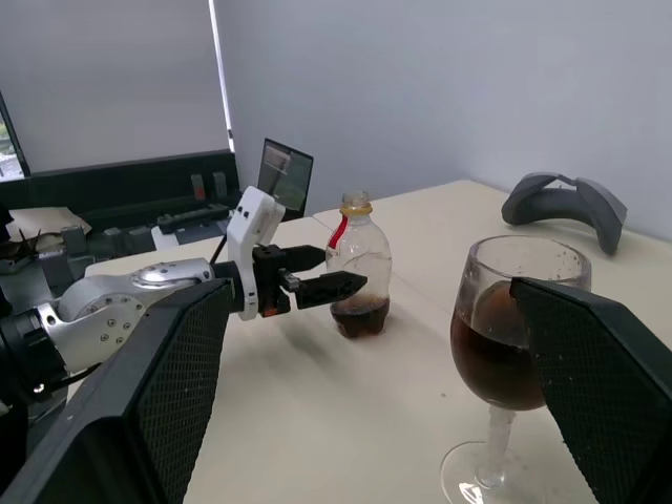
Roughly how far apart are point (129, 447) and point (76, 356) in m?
0.289

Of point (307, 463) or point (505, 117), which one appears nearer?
point (307, 463)

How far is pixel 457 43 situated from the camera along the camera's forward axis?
0.865 m

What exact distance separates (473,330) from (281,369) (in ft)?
0.755

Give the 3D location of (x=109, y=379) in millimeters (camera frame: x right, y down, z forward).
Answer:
(-32, 19, 62)

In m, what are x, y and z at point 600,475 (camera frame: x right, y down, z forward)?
(0.047, 0.038, 0.072)

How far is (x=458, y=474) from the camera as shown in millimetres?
290

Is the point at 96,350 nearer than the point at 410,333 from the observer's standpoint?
Yes

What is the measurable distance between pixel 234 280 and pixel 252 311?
31 mm

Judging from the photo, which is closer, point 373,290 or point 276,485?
point 276,485

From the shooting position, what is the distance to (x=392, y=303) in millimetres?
490

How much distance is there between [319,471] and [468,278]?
180 mm

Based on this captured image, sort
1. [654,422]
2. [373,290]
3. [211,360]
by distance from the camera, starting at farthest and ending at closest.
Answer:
[373,290]
[211,360]
[654,422]

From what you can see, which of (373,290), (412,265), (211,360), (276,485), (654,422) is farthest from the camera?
(412,265)

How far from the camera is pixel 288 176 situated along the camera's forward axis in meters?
1.092

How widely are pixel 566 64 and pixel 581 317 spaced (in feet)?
2.496

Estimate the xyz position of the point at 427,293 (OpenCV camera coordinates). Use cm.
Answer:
(11.9, 5.0, 50.8)

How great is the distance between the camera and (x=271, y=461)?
310mm

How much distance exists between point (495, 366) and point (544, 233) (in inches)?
20.01

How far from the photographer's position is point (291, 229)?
2.356 ft

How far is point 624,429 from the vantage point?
66 mm

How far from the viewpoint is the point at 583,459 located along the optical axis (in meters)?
0.077

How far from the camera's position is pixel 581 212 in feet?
2.023
